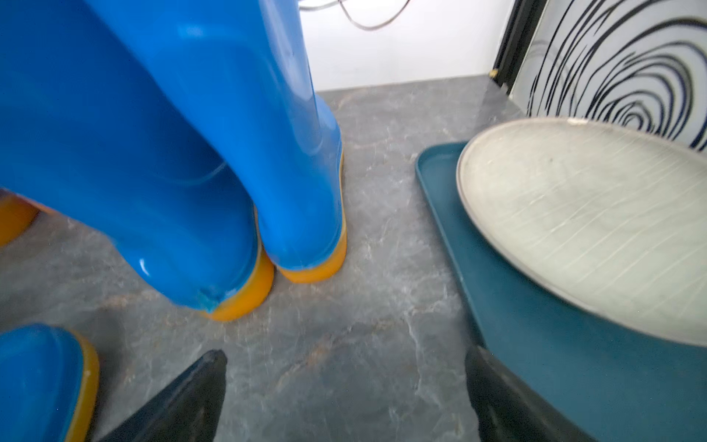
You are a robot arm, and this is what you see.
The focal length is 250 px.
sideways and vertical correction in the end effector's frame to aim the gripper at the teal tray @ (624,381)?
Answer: To center the teal tray @ (624,381) on the tool axis, the gripper moves 15.1cm to the right and 4.5cm down.
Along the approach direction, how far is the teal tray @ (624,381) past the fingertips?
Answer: In the pointing direction, the distance still to close between the jaws and the teal tray @ (624,381) is 2.2cm.
